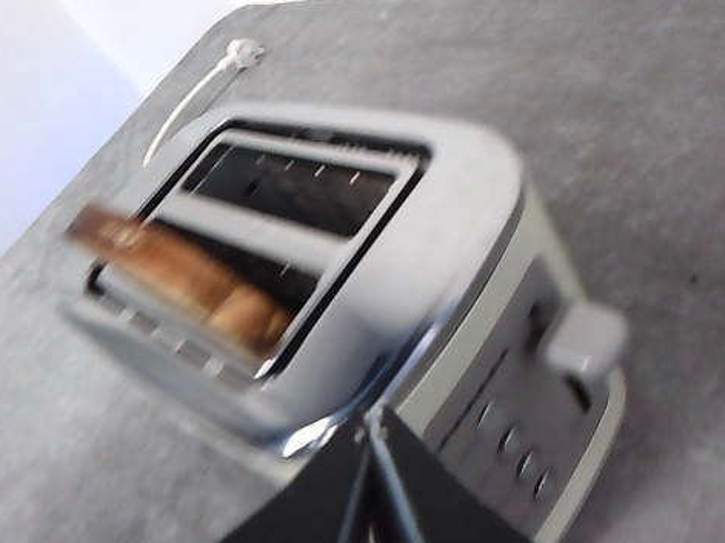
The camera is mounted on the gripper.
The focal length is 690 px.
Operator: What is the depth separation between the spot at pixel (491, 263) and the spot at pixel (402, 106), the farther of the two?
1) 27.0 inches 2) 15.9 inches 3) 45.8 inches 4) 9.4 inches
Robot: 2
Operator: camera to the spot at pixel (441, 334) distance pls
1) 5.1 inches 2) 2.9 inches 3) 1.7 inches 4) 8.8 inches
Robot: 4
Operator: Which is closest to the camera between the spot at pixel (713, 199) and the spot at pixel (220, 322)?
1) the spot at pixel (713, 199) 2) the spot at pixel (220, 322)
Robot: 2
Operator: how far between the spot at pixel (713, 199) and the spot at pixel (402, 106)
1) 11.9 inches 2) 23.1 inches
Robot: 1
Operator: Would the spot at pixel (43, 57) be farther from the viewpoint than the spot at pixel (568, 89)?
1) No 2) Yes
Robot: 2
